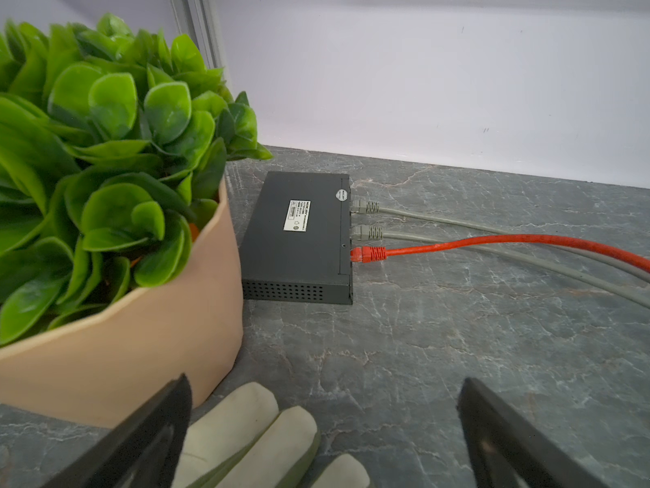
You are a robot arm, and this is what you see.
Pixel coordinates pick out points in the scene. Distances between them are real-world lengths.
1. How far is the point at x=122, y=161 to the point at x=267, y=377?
15.8 cm
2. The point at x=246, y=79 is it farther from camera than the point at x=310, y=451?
yes
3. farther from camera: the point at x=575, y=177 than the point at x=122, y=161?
yes
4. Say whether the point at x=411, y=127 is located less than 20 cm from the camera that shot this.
no
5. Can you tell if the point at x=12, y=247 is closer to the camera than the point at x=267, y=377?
yes
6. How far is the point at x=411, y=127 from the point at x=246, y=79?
25.4 cm
